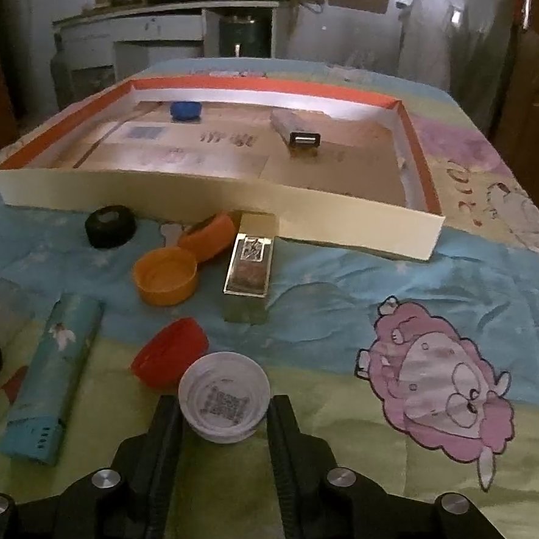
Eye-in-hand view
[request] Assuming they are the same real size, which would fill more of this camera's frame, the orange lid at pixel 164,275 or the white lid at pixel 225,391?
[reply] the white lid
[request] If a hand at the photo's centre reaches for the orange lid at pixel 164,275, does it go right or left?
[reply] left
